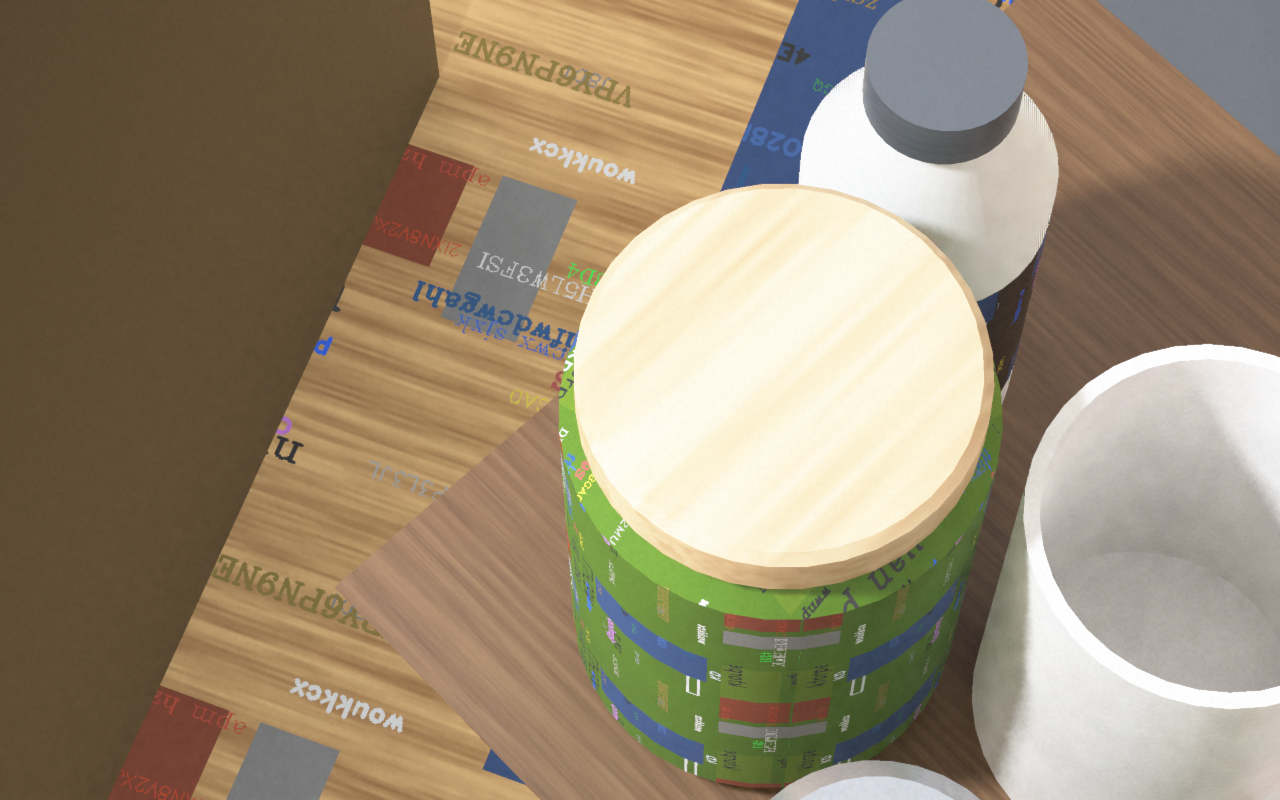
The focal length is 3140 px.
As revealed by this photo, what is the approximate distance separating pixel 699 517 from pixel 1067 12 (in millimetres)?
240

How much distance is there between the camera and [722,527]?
1.802ft

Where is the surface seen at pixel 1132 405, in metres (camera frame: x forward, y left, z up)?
(0.604, -0.095, -0.001)

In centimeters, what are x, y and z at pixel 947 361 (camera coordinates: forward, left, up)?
(56.2, -5.5, 0.7)

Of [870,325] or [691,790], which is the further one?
[691,790]

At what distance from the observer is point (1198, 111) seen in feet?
2.40

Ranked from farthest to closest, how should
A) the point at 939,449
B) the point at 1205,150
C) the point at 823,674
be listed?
the point at 1205,150, the point at 823,674, the point at 939,449

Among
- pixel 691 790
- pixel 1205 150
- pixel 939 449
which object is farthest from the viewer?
pixel 1205 150

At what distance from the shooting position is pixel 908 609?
0.58m

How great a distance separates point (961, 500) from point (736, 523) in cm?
4.6

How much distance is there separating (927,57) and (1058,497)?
10.0 centimetres

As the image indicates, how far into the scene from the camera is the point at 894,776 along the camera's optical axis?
0.53m

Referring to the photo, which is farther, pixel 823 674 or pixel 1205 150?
pixel 1205 150

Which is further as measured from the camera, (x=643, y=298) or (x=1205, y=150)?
(x=1205, y=150)

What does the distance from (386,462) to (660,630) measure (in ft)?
3.30

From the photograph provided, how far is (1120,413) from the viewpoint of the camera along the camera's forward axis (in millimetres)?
605

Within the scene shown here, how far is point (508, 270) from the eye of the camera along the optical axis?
5.338 ft

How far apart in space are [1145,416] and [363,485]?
1.00 m

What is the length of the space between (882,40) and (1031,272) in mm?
73

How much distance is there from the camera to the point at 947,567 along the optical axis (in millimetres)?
578

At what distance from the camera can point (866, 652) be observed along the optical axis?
59.0cm

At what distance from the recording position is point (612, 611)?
0.60 meters

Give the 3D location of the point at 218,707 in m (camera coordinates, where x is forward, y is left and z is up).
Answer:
(1.533, 0.206, -0.150)
